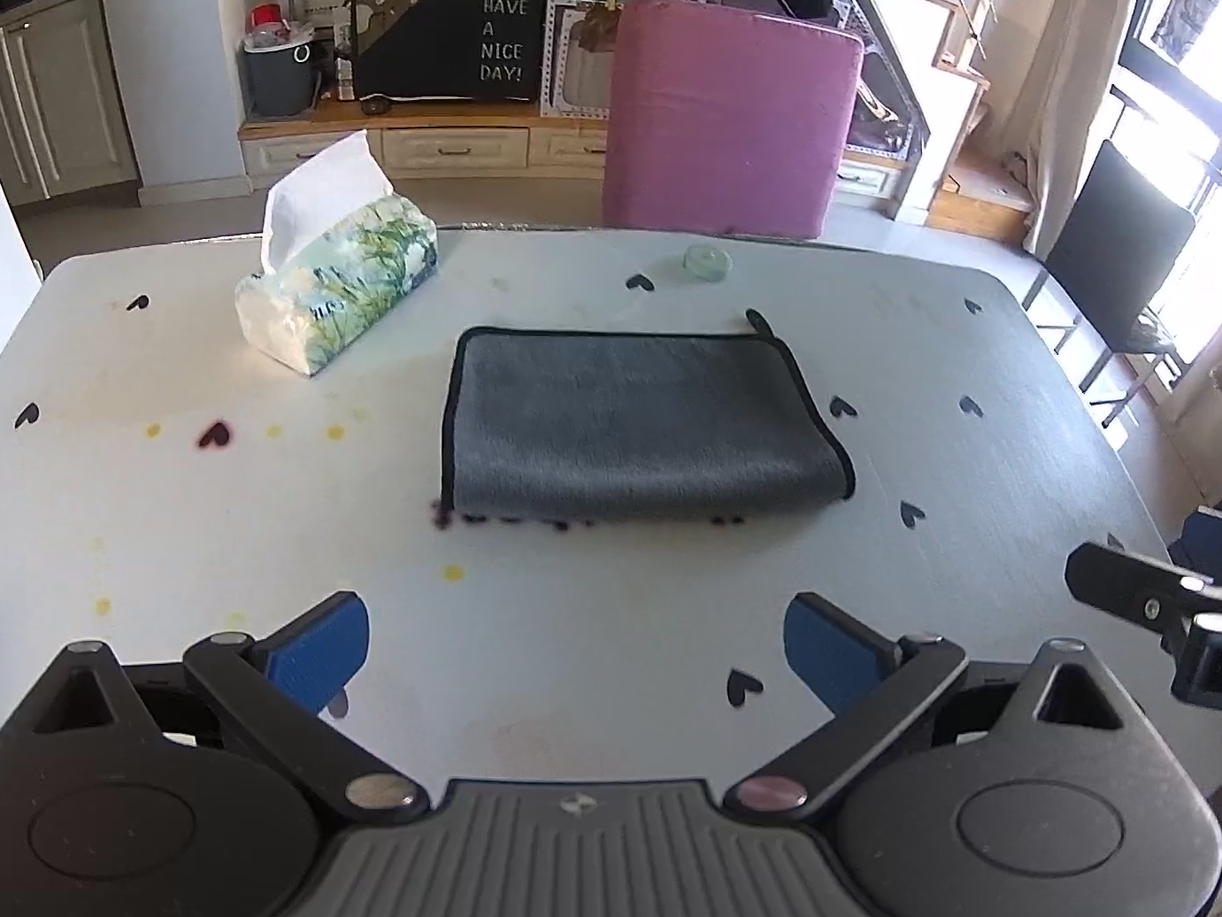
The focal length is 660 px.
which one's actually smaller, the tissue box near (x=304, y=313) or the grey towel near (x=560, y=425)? tissue box
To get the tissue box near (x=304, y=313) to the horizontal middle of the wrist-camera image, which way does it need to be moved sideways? right
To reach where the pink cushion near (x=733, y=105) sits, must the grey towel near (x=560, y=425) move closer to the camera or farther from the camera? farther
